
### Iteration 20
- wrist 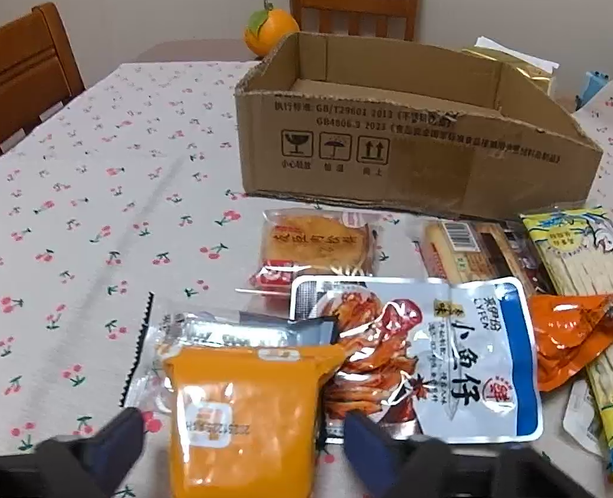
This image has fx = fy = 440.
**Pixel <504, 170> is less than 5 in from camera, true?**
no

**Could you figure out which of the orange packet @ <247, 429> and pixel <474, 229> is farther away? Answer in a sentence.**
Out of the orange packet @ <247, 429> and pixel <474, 229>, the one further from the camera is pixel <474, 229>.

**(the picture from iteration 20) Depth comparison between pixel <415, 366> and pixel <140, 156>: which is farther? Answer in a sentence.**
Comparing pixel <415, 366> with pixel <140, 156>, the object at greater depth is pixel <140, 156>.

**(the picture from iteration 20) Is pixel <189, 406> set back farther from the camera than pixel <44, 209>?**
no


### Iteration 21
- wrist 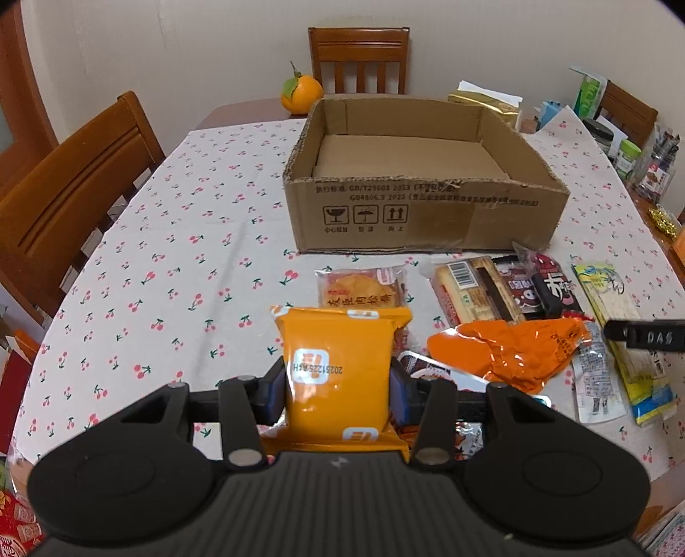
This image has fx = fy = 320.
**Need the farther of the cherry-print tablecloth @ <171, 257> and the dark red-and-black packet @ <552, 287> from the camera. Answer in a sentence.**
Of the two, the cherry-print tablecloth @ <171, 257> and the dark red-and-black packet @ <552, 287>, the farther is the cherry-print tablecloth.

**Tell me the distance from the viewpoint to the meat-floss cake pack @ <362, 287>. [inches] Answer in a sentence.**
The distance between the lens and the meat-floss cake pack @ <362, 287> is 9.2 in.

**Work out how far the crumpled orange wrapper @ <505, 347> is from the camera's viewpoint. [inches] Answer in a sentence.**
The crumpled orange wrapper @ <505, 347> is at a depth of 7.3 in.

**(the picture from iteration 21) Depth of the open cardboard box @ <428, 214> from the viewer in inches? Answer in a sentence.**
The distance from the camera to the open cardboard box @ <428, 214> comes out to 9.8 in.

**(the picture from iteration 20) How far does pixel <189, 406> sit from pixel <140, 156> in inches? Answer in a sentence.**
A string stretched from pixel <140, 156> to pixel <189, 406> would measure 10.7 in.

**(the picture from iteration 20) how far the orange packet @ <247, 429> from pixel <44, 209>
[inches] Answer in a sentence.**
The distance separating the orange packet @ <247, 429> and pixel <44, 209> is roughly 10.0 in.

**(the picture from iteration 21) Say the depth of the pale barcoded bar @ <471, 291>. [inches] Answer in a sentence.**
Looking through the camera, the pale barcoded bar @ <471, 291> is about 9.0 in away.

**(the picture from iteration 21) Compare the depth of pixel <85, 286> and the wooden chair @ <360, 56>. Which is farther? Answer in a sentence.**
Of pixel <85, 286> and the wooden chair @ <360, 56>, the camera is farther from the wooden chair @ <360, 56>.

